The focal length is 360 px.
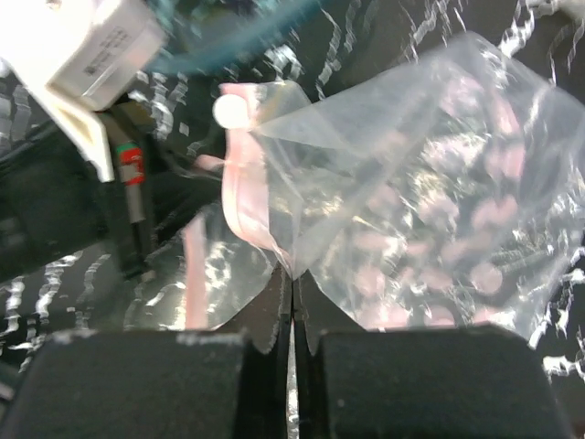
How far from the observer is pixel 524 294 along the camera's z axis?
0.978 ft

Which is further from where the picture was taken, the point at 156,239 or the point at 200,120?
the point at 200,120

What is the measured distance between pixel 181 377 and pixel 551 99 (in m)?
0.372

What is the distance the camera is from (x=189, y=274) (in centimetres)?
34.2

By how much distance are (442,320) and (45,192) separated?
287 millimetres

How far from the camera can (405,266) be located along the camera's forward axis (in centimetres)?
29.5

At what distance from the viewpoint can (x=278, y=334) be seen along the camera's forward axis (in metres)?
0.077

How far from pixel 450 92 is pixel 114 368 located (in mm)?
334

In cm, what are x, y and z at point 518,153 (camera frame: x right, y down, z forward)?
(18.6, -5.9, 29.6)

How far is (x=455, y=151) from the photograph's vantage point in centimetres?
29.8

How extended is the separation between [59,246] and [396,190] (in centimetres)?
23.2

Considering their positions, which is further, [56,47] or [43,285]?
[43,285]

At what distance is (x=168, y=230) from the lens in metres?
0.236

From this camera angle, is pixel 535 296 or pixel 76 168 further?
pixel 535 296

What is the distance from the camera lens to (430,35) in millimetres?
315

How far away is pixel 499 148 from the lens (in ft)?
0.976

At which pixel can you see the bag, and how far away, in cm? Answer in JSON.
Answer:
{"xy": [439, 210], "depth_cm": 29.5}

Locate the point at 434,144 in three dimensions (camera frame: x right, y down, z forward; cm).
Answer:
(11.6, -6.5, 29.8)
